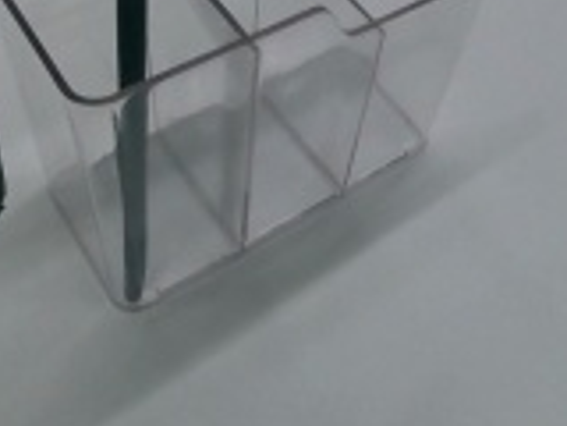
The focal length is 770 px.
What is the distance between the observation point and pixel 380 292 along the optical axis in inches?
9.91

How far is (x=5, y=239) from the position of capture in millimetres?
252

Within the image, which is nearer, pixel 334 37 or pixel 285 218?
pixel 334 37

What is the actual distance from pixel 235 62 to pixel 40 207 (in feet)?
0.386

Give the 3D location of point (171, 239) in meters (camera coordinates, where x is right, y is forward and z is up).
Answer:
(-0.031, 0.219, -0.007)

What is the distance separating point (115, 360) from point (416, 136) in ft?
0.409

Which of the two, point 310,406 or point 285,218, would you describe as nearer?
point 310,406

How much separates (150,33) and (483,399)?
0.148 metres

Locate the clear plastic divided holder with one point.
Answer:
[249, 79]

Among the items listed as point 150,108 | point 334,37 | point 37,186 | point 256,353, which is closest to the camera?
point 150,108

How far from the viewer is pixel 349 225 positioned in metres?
0.264

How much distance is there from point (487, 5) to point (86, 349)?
0.217 meters

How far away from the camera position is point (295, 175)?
9.18 inches

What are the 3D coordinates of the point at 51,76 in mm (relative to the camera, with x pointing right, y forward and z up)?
(-48, 160, 29)

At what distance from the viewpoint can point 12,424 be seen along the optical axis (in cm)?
22.3

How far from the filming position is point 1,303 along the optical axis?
24.1cm

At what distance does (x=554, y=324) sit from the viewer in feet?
0.819

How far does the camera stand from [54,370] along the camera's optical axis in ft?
0.758
